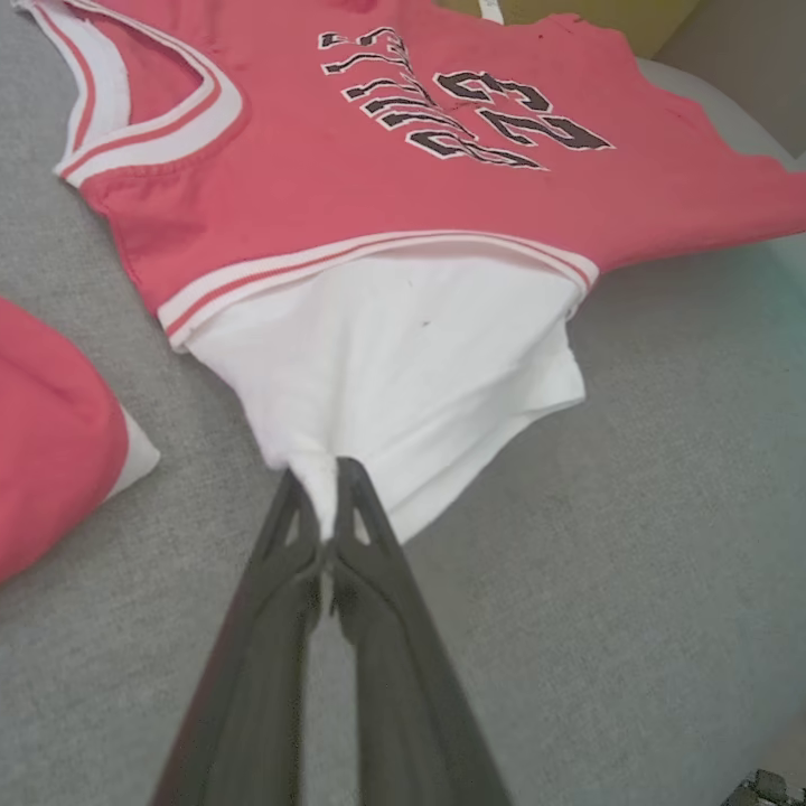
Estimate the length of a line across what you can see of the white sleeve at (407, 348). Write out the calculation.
True size: about 7.3 cm
Opposite edges: (348, 262), (487, 464)
Size in pixels = sqrt((487 - 348)^2 + (464 - 262)^2) = 245 px
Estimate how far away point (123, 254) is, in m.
0.19
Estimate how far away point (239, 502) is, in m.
0.17
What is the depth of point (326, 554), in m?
0.08
